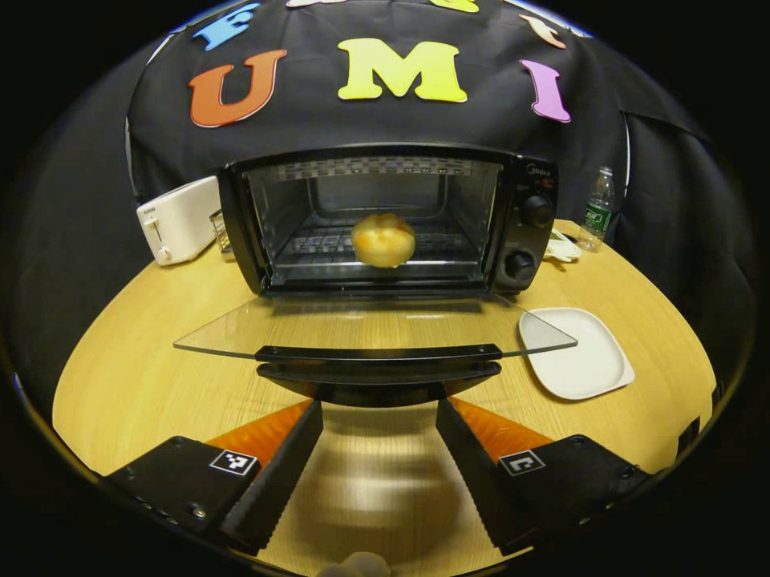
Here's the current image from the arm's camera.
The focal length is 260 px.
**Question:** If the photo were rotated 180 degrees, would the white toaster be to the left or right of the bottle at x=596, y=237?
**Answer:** right

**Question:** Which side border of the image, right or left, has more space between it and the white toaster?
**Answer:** right

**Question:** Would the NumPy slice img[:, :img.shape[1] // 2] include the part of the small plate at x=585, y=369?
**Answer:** no

